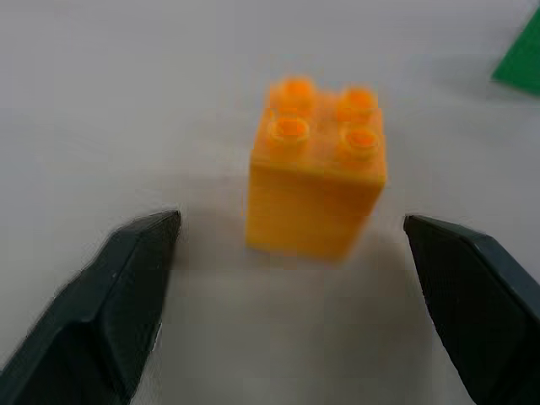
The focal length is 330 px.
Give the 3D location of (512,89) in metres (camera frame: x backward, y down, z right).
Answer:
(-0.165, -0.058, 0.122)

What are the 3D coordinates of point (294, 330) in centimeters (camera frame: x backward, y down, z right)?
(-8.7, 3.3, 0.6)

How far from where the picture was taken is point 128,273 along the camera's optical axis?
2.54 inches

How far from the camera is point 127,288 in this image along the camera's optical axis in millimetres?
64

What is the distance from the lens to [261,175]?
0.08 m

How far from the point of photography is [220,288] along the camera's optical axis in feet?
0.30

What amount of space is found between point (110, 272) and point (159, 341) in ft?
0.09

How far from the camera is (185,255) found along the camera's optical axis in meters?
0.10

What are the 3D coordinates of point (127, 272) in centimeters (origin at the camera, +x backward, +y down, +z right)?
(-6.4, 1.3, -2.8)

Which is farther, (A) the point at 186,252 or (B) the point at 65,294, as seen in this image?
(A) the point at 186,252

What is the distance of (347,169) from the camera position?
0.258 ft

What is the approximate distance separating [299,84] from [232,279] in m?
0.06

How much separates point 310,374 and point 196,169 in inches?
2.93

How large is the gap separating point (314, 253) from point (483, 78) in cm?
14.3

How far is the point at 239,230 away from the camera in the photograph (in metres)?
0.10

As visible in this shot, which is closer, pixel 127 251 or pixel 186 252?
pixel 127 251

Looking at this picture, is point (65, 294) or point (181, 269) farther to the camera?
point (181, 269)

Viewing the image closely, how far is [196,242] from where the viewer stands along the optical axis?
101 mm

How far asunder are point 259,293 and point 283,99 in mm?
55

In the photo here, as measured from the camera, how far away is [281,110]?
9.3 centimetres
